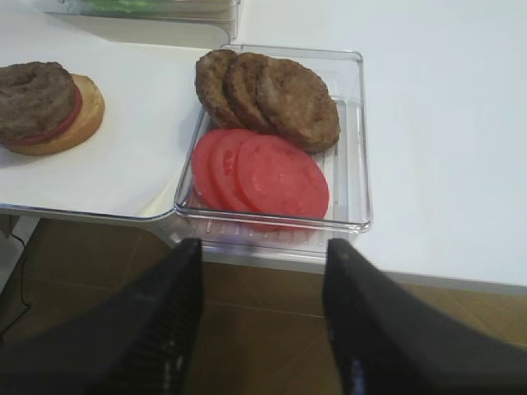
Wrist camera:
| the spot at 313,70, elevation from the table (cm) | 3 |
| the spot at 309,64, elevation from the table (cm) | 4 |
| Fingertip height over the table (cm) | 16 |
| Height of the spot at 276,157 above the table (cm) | 3 |
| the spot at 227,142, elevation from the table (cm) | 5 |
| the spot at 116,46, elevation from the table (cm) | 0 |
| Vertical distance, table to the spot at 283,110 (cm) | 5 |
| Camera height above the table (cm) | 27 |
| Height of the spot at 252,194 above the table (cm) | 4 |
